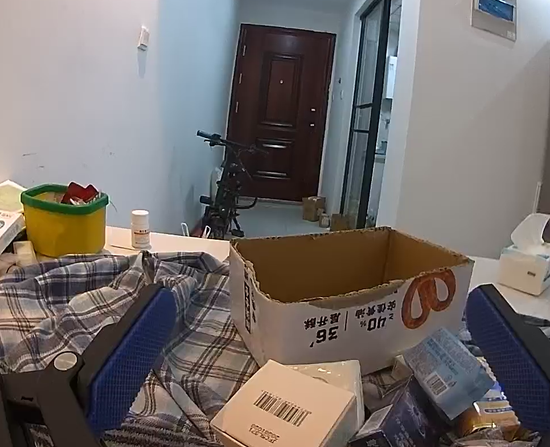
**Question:** What's the range from the camera to the white barcode box at <288, 426>?
**Answer:** 14 centimeters

**Question:** Compute the depth of the point at <254, 167> in camera coordinates.
**Answer:** 429 centimeters

**Question:** Using depth, how far is the point at <254, 167> from the white barcode box at <288, 426>?
**Answer:** 423 centimeters

